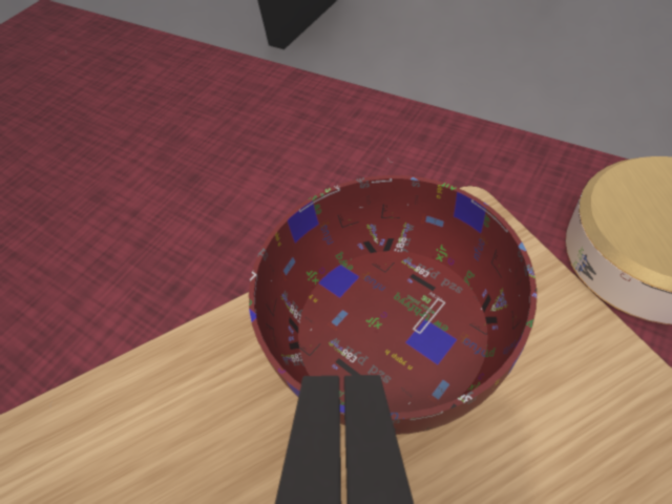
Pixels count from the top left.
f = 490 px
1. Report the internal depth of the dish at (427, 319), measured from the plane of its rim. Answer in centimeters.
approximately 4.6 centimetres
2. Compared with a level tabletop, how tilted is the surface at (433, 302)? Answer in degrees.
approximately 0°
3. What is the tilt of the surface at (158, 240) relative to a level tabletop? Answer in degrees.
approximately 0°
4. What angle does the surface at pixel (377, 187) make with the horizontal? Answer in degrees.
approximately 89°
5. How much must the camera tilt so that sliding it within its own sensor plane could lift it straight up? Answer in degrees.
approximately 53°
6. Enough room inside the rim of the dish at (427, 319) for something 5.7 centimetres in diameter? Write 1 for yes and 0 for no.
1
